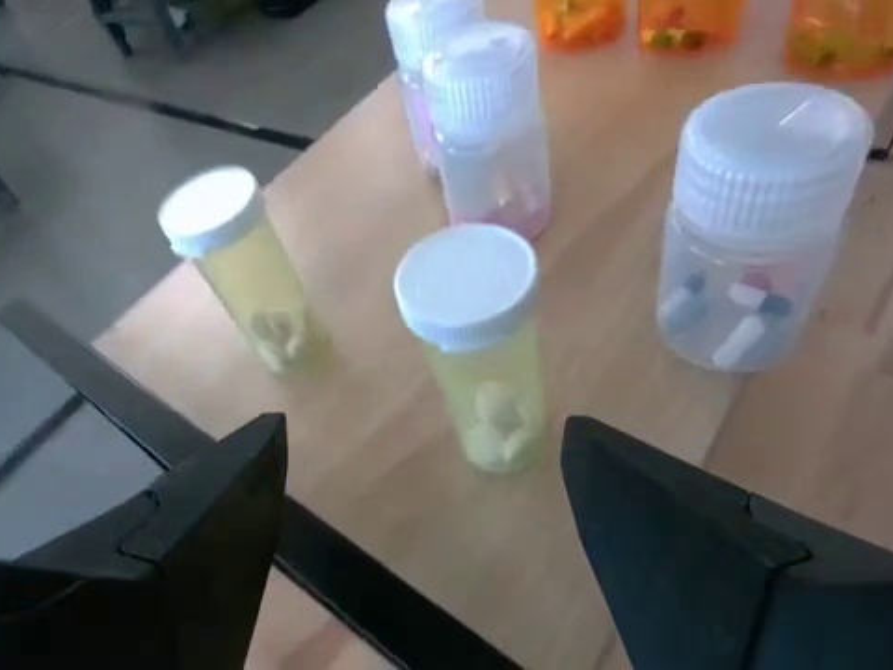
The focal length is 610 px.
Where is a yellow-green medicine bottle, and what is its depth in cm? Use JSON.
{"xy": [214, 220], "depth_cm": 14.7}
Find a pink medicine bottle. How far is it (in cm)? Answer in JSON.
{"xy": [482, 67], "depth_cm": 16.1}
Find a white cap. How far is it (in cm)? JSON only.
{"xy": [466, 276], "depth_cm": 11.2}
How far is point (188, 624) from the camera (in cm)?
6.3
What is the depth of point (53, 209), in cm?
247.4
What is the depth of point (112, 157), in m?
2.636
